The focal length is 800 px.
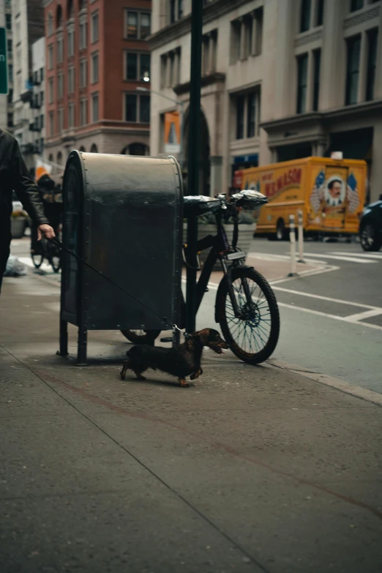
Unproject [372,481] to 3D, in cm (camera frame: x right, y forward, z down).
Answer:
(84, 371, 91)

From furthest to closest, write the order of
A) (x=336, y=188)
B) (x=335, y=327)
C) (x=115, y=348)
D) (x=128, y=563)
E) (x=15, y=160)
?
(x=336, y=188)
(x=335, y=327)
(x=115, y=348)
(x=15, y=160)
(x=128, y=563)

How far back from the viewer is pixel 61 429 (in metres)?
4.43

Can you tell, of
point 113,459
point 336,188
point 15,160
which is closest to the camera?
point 113,459

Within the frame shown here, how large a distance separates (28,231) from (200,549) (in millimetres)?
37061

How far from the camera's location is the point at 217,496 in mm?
3471

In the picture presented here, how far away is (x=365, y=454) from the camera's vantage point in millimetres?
4148

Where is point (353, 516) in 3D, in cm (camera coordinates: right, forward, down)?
(66, 326, 94)

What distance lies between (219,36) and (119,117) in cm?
2436

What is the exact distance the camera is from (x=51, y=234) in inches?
225

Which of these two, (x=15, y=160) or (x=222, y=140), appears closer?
(x=15, y=160)

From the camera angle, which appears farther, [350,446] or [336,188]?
[336,188]

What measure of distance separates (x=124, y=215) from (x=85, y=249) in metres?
0.40

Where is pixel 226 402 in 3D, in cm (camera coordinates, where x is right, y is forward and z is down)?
(23, 521, 76)

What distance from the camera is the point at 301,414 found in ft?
16.2

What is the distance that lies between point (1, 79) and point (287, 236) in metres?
20.7

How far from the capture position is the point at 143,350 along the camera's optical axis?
5.70 meters

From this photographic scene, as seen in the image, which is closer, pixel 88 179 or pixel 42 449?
pixel 42 449

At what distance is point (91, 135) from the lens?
74688mm

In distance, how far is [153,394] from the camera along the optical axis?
5.44 m

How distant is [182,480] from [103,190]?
9.82ft

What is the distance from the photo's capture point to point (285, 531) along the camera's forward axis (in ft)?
10.2

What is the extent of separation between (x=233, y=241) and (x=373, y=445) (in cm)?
295
